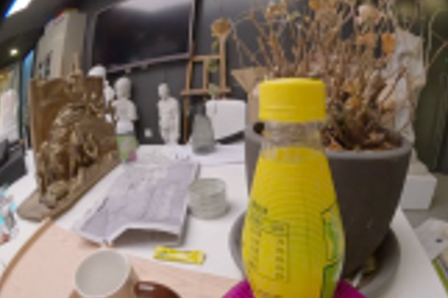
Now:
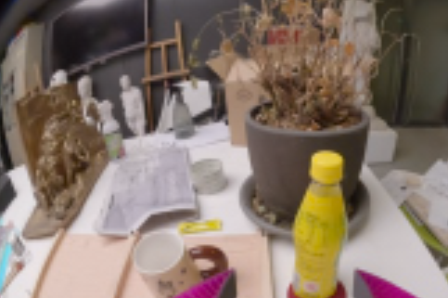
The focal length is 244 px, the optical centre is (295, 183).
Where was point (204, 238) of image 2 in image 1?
[179, 270]
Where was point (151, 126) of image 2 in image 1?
[184, 140]
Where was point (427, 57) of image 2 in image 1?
out of view
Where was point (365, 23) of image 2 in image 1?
[413, 59]
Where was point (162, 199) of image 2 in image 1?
[151, 213]
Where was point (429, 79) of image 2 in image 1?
out of view
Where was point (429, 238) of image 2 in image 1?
out of view
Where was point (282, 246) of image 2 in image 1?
out of view
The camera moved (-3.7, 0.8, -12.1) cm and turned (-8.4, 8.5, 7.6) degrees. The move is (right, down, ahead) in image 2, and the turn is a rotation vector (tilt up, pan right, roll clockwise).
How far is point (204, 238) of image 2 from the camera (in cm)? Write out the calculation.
Same point in image 1: (179, 270)
Lens distortion: too large to triangulate
Depth by eye ≈ 44.1 cm
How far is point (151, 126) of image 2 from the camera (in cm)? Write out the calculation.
Same point in image 1: (184, 140)
Lens distortion: too large to triangulate
Depth by eye ≈ 222.8 cm
